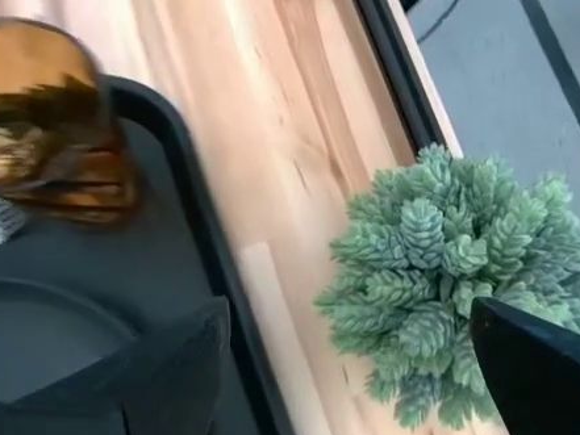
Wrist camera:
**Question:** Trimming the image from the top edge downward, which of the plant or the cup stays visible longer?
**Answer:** the plant

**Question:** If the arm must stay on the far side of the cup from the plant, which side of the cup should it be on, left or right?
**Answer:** left

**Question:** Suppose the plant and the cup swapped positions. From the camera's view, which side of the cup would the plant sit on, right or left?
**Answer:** left

